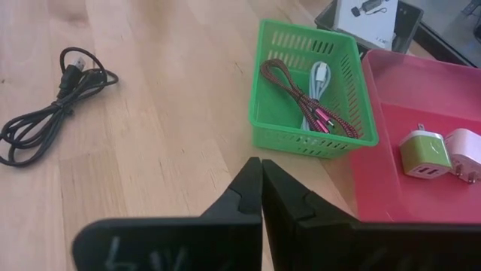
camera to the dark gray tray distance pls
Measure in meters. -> 0.359 meters.
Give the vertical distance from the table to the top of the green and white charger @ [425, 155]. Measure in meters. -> 0.033 meters.
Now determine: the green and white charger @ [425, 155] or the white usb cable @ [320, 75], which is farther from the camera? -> The white usb cable.
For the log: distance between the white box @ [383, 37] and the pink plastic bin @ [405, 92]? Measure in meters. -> 0.082 meters.
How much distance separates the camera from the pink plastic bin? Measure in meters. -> 0.298 meters.
